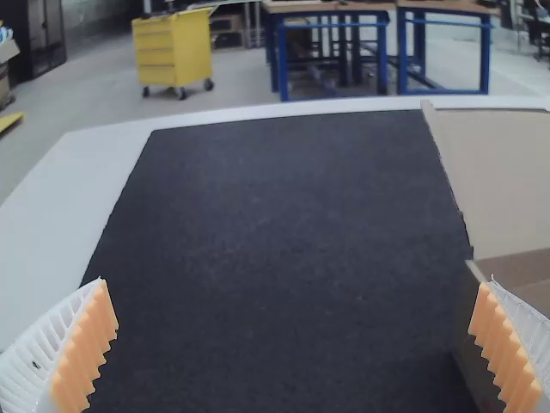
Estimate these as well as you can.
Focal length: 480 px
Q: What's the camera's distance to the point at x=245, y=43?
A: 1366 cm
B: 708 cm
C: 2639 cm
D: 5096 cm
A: B: 708 cm
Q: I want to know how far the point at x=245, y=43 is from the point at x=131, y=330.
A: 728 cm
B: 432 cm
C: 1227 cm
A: A: 728 cm
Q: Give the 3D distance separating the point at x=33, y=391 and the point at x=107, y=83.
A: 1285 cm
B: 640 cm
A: B: 640 cm
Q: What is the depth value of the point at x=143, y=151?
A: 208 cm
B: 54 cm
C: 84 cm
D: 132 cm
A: C: 84 cm
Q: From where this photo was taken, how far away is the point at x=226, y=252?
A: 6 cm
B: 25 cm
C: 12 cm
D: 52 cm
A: D: 52 cm
